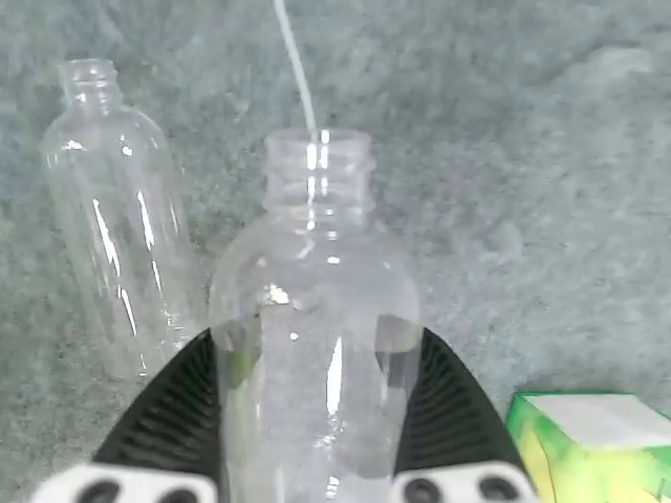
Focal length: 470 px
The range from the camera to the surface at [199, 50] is 19.3 cm.
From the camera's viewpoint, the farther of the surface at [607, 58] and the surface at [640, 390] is the surface at [640, 390].
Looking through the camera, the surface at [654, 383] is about 30.2 cm away.
